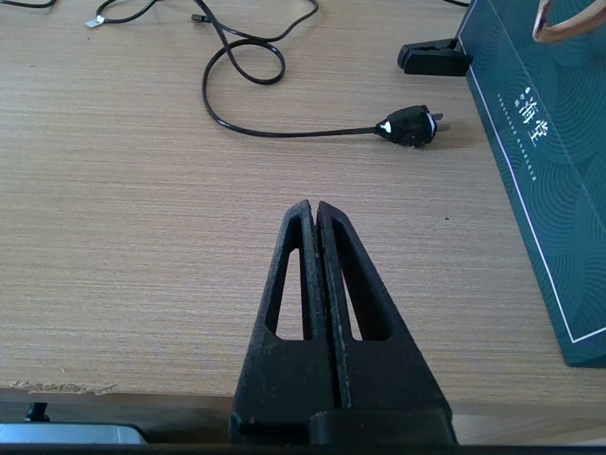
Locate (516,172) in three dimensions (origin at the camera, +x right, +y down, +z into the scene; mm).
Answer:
(167, -43, 328)

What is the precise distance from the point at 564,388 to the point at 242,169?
266mm

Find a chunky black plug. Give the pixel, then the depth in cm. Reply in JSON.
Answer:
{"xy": [411, 126], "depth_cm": 33.7}

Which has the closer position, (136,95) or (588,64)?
(588,64)

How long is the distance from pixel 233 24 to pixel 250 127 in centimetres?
14.7

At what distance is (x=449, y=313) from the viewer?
11.08 inches

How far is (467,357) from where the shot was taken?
0.27 m

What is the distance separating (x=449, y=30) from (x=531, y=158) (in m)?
0.20

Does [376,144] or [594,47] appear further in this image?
[376,144]

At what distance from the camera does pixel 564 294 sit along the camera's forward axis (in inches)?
10.82

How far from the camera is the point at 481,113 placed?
0.38 m

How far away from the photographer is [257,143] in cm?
33.8

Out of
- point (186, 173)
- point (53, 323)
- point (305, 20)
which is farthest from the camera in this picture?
point (305, 20)

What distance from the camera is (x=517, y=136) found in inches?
12.91

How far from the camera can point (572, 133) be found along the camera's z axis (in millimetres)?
274

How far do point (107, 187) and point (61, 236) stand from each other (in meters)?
0.05

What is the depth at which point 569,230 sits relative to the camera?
0.900 ft

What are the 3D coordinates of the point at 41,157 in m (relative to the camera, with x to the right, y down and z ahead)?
(-0.210, -0.056, 0.314)

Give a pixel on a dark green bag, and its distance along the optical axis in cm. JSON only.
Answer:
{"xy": [581, 164], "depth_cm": 26.6}
